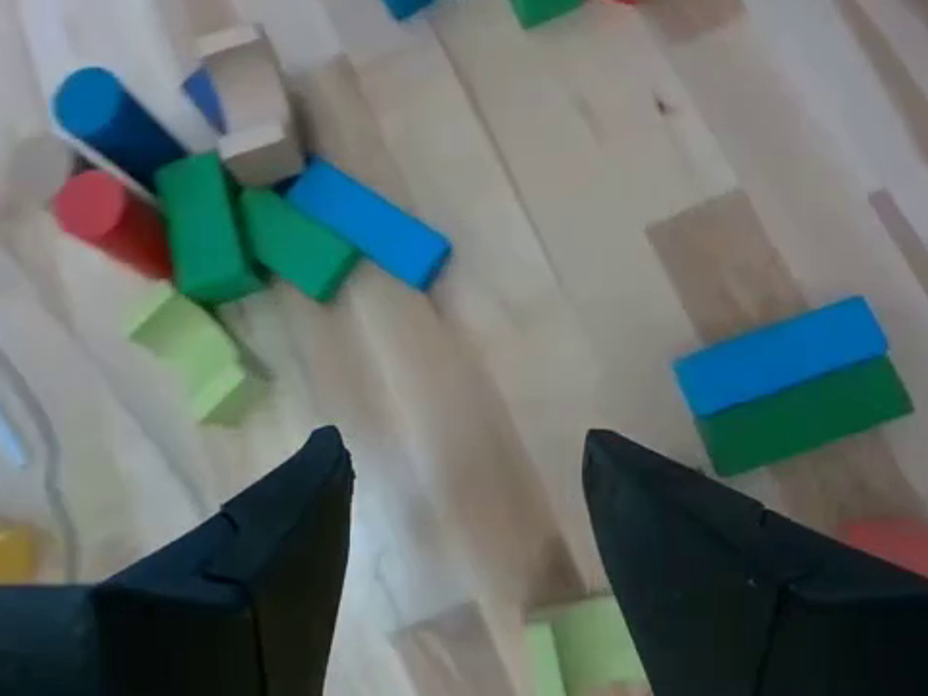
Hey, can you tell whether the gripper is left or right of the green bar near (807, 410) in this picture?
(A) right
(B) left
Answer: B
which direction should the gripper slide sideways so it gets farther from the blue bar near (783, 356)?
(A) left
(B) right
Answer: A
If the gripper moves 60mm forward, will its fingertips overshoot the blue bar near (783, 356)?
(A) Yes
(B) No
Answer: B
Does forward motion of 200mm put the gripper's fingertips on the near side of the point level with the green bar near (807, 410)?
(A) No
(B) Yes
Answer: A
